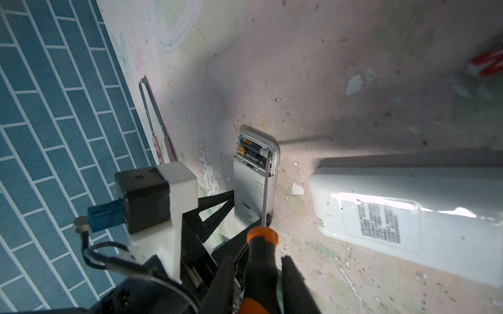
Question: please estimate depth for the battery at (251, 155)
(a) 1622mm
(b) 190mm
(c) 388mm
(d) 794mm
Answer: (b)

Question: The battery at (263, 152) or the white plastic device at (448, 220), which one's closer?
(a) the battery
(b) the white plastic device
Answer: (b)

